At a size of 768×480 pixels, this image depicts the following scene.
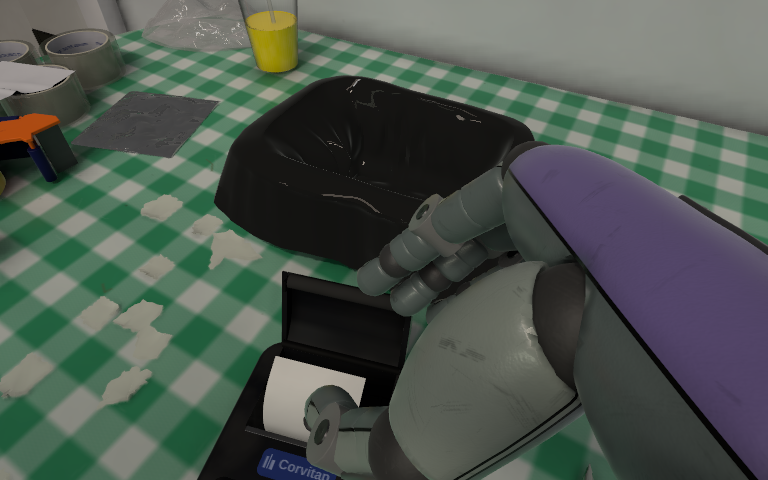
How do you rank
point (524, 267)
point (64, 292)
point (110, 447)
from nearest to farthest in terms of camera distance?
1. point (524, 267)
2. point (110, 447)
3. point (64, 292)

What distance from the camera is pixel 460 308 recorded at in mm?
89

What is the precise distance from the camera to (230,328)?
407 mm

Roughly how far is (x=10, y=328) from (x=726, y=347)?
19.58 inches

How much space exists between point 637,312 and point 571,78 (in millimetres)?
718

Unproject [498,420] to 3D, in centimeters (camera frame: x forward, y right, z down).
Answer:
(8.3, 1.9, 3.1)

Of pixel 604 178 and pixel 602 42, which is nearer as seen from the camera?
pixel 604 178

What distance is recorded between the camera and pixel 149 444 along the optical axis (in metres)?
0.339

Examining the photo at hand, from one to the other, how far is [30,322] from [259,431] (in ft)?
0.823

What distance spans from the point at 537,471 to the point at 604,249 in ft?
0.994

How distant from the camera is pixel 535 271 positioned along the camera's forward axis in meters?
0.085

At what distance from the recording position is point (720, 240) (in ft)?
0.233

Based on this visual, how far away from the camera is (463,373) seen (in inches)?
3.31

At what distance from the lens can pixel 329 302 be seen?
33.1 cm

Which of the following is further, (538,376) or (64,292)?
(64,292)

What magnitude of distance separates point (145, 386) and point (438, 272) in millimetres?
290

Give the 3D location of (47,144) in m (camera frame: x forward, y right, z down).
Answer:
(0.526, -0.363, -0.103)

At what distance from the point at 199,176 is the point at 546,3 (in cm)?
50.2

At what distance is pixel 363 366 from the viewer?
0.331 metres

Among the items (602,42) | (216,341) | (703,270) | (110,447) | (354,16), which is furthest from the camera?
(354,16)

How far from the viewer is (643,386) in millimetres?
61

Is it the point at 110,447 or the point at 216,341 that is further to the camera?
the point at 216,341

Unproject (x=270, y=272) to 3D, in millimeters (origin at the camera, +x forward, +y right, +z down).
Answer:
(451, -105, 30)
